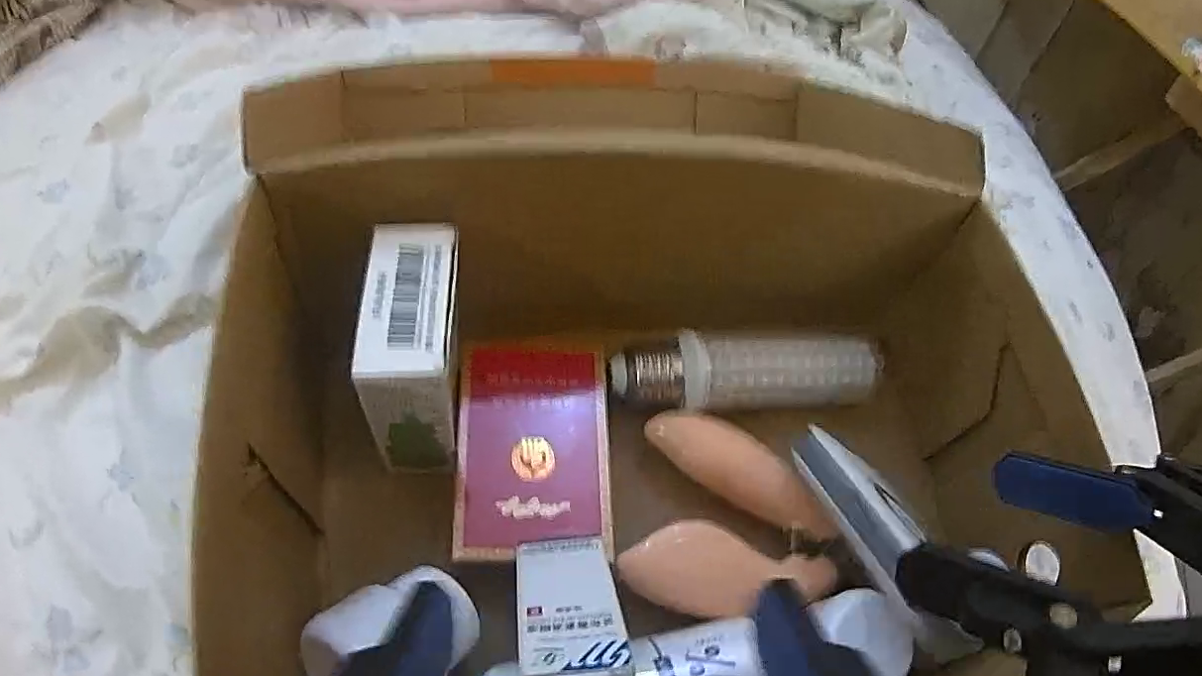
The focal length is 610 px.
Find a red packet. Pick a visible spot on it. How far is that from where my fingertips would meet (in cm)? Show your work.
Where the fingertips would meet: at (603, 583), depth ≈ 13.1 cm
Red packet: at (532, 410), depth ≈ 21.2 cm
Forward = object depth − fingertip depth = 21.2 − 13.1 = 8.1 cm
Right of the fingertips ≈ -2.5 cm
Down from the fingertips ≈ -3.9 cm
Straight-line distance = √(forward² + right² + down²) = √(8.1² + (-2.5)² + (-3.9)²) = 9.3 cm
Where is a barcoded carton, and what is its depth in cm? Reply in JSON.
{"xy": [400, 371], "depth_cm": 15.7}
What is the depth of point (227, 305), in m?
0.133
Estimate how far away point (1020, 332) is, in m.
0.196
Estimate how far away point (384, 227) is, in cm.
17.9
